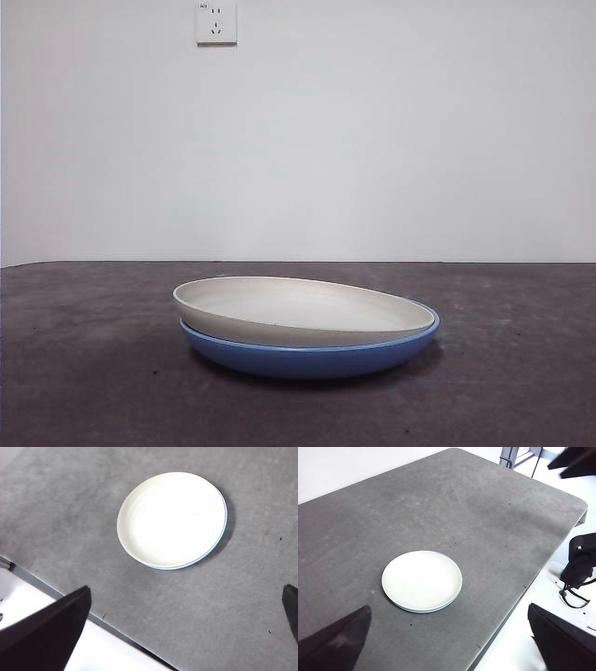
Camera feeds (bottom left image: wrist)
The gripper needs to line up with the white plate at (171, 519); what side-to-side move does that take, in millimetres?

30 to the left

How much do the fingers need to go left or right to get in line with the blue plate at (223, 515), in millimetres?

64 to the right

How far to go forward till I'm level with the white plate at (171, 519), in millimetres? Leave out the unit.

370

